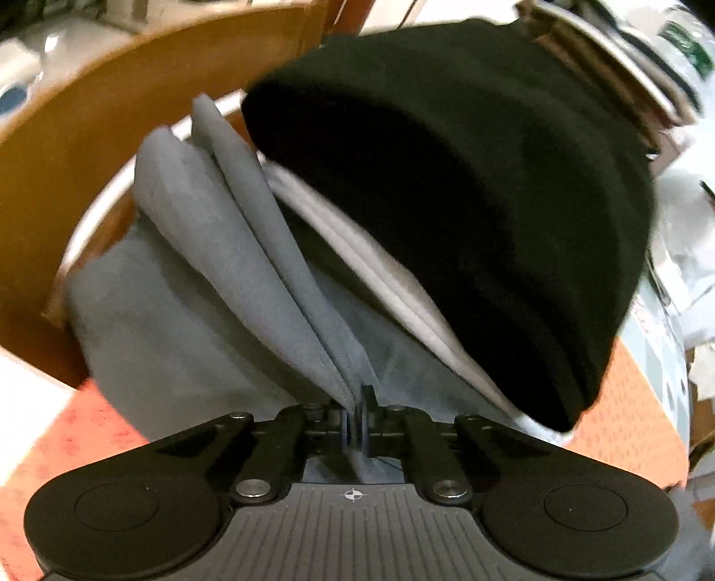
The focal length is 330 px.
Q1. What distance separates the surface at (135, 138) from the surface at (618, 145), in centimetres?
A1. 35.4 centimetres.

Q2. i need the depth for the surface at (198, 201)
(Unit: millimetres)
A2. 124 millimetres.

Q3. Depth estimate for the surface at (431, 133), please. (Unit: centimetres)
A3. 10.6 centimetres.

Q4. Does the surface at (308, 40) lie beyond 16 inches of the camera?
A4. No.

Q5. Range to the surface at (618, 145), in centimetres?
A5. 16.5 centimetres.

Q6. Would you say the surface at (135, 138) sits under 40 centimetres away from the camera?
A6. Yes.

